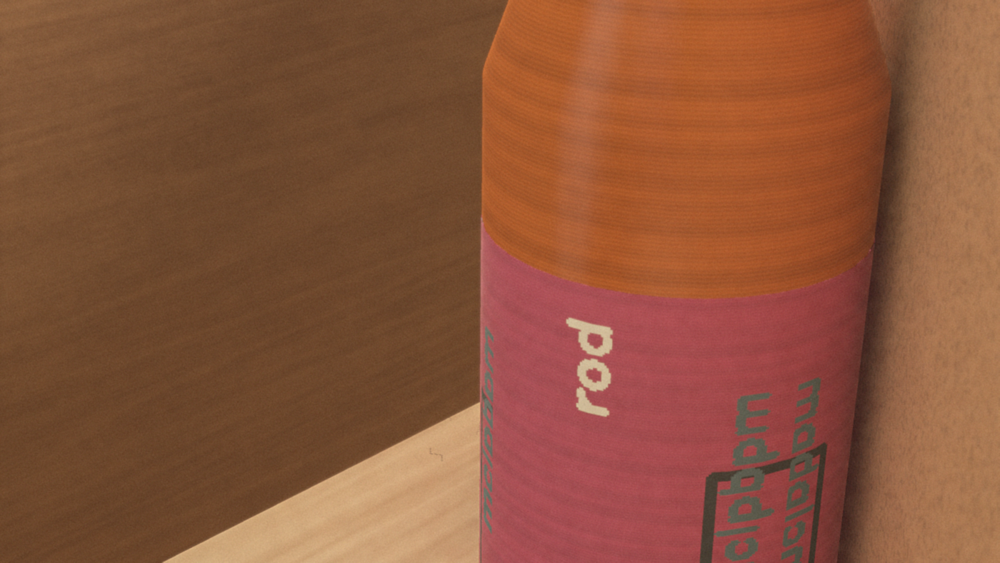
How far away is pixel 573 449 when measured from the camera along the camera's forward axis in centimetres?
22.9

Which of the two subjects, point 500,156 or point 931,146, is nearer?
point 931,146

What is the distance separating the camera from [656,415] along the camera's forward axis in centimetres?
22.1

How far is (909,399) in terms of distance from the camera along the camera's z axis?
0.685 ft

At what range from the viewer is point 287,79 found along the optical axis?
29.05 inches

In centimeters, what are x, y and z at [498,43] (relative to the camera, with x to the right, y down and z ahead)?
(0.0, -3.4, 22.5)

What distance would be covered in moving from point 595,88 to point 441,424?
218 millimetres

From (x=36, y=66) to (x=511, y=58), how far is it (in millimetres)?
461

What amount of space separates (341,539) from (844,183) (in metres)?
0.187

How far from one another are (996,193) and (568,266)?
0.069 metres

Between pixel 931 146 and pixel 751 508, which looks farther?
pixel 751 508

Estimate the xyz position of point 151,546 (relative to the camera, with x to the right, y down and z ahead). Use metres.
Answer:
(-0.169, 0.129, 0.759)

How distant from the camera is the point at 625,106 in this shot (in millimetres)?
206

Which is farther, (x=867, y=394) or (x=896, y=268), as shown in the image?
(x=867, y=394)

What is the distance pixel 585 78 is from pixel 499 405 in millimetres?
57

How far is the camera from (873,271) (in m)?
0.246

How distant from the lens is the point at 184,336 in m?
0.736

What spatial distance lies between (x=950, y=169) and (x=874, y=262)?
5.7 cm

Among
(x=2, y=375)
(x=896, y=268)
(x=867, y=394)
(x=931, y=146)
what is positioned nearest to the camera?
(x=931, y=146)

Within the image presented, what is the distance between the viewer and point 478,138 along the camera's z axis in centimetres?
85.2

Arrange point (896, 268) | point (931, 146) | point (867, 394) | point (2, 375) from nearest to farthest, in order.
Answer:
point (931, 146) < point (896, 268) < point (867, 394) < point (2, 375)

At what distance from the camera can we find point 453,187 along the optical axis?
848 millimetres

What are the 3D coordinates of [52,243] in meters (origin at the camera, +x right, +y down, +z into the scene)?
(-0.191, -0.016, 0.666)
